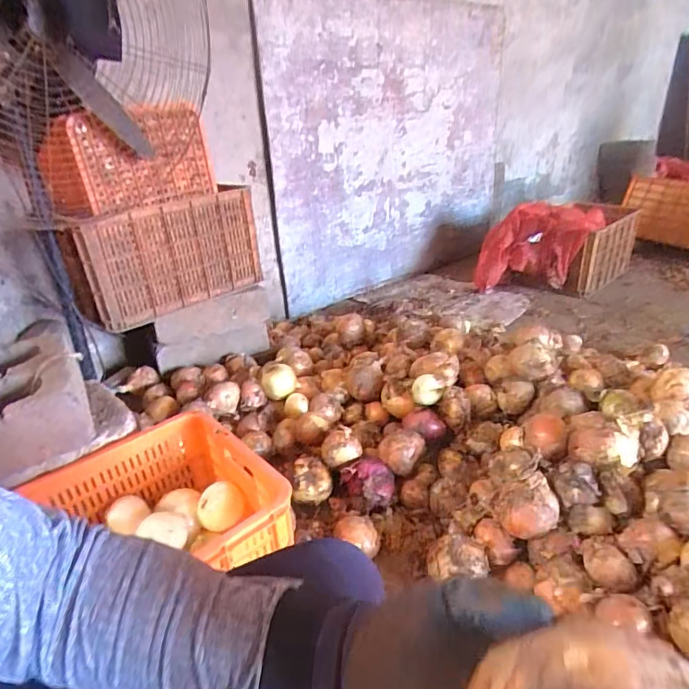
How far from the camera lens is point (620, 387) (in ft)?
3.862

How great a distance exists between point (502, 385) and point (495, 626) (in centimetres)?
107.7

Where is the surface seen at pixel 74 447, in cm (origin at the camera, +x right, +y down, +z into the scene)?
(-48.9, 18.8, 86.7)

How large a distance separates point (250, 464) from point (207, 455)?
0.211 metres

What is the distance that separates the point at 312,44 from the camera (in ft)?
4.982

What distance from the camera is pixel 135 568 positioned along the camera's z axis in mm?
337

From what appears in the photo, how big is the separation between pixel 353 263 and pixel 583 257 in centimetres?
102.4

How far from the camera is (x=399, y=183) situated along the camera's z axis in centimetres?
217.0

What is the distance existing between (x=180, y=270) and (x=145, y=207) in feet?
0.623

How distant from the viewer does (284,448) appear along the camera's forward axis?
4.133ft

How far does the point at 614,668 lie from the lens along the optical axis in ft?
0.621

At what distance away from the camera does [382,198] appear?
211.1 cm

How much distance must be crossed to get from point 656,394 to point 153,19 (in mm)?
1395

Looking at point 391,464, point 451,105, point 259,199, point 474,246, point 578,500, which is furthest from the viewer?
point 474,246

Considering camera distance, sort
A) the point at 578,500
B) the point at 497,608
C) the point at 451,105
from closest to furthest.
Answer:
the point at 497,608, the point at 578,500, the point at 451,105

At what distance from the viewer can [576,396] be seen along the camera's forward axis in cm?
112.0

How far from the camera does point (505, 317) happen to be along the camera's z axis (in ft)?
6.604

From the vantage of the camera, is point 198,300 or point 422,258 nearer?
point 198,300

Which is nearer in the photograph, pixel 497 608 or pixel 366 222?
pixel 497 608

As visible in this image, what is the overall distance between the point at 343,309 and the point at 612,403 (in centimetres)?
127.7

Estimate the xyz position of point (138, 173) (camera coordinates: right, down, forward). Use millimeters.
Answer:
(-518, -430, 1199)

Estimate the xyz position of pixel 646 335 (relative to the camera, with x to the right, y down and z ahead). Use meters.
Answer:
(1.120, -0.035, 1.771)

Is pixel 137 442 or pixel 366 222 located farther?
pixel 366 222
